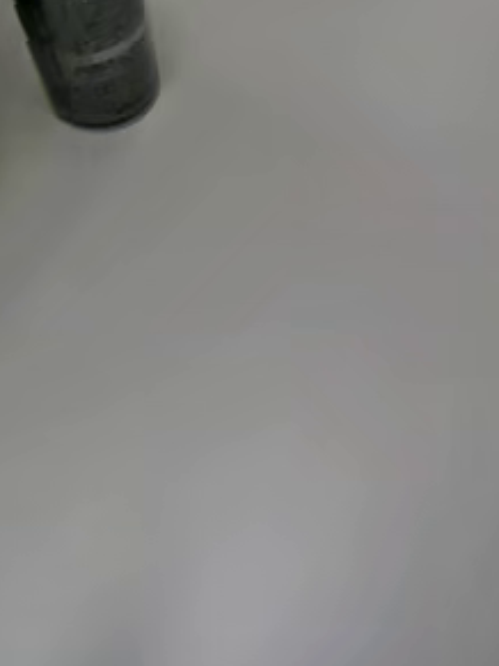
true distance the surface at x=273, y=522 to the surface at x=17, y=168	18.6 cm
the surface at x=408, y=282 distance from lens	36.3 cm
direct distance the surface at x=360, y=426–the surface at x=408, y=282	6.3 cm
measured depth of the surface at x=236, y=241	37.2 cm
